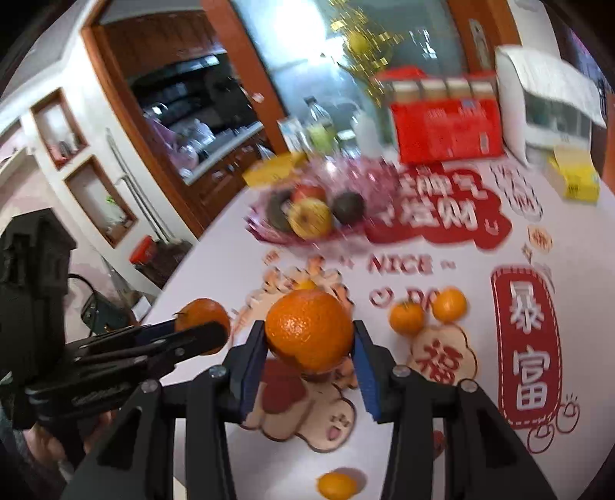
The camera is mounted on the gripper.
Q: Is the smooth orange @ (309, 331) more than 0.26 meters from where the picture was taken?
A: No.
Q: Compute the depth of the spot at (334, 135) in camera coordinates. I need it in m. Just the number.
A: 0.580
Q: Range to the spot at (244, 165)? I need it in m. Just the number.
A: 1.669
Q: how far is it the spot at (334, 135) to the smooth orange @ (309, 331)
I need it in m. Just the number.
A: 0.619
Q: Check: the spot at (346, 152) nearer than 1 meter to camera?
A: Yes.
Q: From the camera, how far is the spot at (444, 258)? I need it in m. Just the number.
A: 0.285
